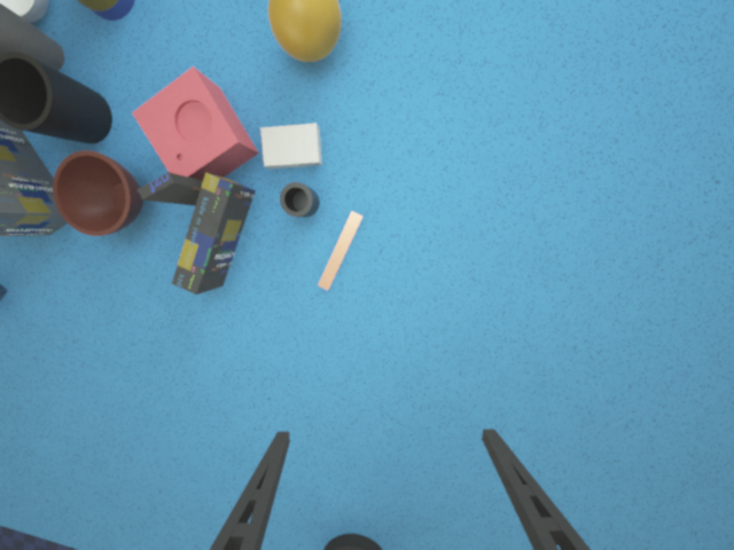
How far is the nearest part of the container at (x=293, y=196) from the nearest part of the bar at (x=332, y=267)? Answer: 3.6 cm
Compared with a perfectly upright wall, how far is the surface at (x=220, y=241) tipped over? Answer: 1 deg
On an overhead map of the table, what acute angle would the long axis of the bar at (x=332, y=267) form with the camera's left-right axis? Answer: 64 deg
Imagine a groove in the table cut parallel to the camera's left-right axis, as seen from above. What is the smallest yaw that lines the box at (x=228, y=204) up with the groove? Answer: 67 deg
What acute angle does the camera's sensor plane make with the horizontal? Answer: 10 deg
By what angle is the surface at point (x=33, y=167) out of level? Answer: 90 deg
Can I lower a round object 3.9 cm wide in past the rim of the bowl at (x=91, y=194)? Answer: yes
